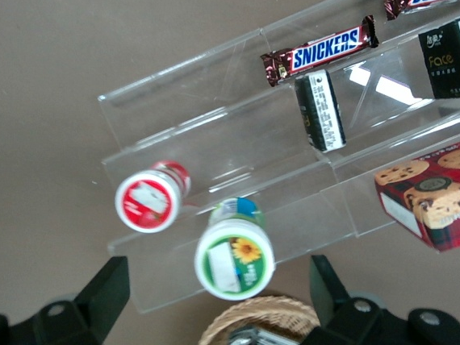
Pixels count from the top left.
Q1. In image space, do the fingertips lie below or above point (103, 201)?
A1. The fingertips appear below point (103, 201) in the shot.

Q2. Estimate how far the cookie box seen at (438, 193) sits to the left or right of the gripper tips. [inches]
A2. Best guess: 5.7 in right.

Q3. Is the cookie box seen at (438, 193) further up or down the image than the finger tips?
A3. The cookie box seen at (438, 193) is further up in the image.

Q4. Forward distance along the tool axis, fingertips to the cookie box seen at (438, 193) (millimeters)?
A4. Estimated 59 mm.

